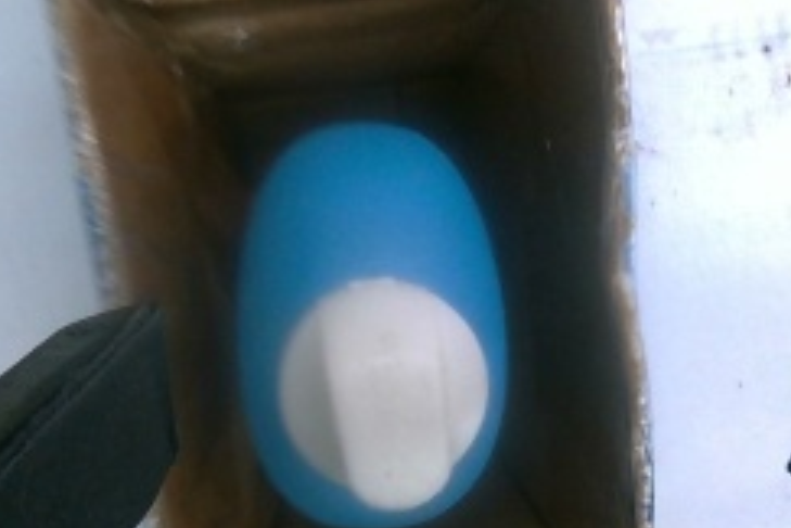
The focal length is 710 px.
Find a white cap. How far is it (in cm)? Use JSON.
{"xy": [382, 399], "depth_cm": 10.8}
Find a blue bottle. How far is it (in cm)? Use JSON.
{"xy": [366, 242], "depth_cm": 12.3}
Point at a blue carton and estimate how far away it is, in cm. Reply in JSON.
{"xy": [571, 220], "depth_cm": 15.8}
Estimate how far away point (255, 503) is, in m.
0.210
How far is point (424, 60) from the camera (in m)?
0.252
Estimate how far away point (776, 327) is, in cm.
32.1
